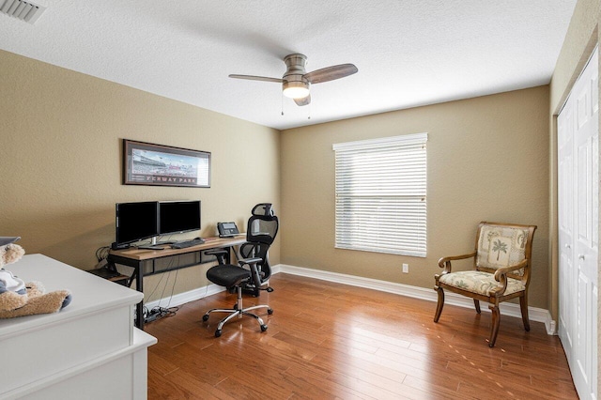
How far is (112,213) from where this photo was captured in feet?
10.3

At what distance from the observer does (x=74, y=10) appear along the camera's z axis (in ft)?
6.41

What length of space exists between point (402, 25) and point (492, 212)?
244 centimetres

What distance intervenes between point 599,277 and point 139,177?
3.75 metres

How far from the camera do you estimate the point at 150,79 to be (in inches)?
120

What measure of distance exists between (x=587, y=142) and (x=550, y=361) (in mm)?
1762

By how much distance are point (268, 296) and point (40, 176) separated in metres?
2.73

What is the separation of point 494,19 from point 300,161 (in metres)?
3.37

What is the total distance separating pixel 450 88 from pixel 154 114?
132 inches

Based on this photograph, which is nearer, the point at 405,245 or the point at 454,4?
the point at 454,4

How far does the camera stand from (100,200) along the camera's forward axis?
3051mm

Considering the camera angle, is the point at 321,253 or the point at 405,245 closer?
the point at 405,245

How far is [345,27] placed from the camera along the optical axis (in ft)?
7.00

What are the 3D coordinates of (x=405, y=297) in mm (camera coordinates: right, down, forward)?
(1378, 1280, 3943)

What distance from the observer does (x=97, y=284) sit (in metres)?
1.33

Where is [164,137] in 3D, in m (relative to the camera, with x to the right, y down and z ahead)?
(-1.63, -0.75, 3.59)

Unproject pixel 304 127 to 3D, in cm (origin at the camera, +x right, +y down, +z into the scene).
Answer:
(7, -122, 501)

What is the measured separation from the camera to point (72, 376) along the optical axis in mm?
1023

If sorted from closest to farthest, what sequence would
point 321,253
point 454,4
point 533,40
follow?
point 454,4, point 533,40, point 321,253

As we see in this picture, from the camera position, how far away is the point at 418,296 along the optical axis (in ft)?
12.9

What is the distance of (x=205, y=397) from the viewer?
1982mm

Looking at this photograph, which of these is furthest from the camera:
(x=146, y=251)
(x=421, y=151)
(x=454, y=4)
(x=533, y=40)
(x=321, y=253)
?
(x=321, y=253)
